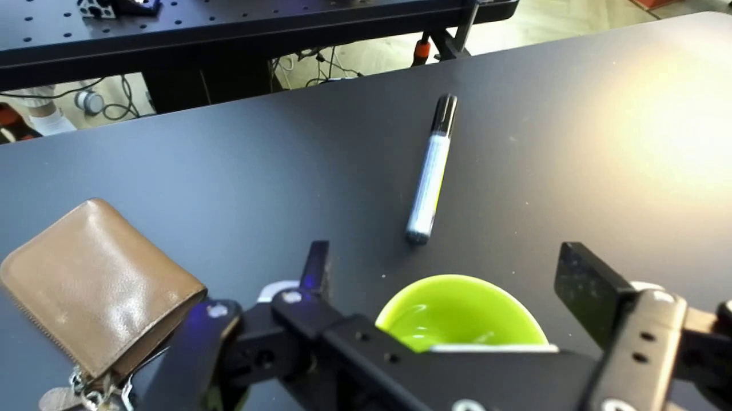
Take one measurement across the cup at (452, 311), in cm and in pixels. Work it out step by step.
Real size ≈ 6.9 cm
Edges: (378, 316), (525, 307)
Size in pixels = √((525 - 378)² + (316 - 307)²) = 147 px
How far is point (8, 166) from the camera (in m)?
0.328
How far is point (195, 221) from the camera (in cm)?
31.9
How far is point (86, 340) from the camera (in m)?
0.240
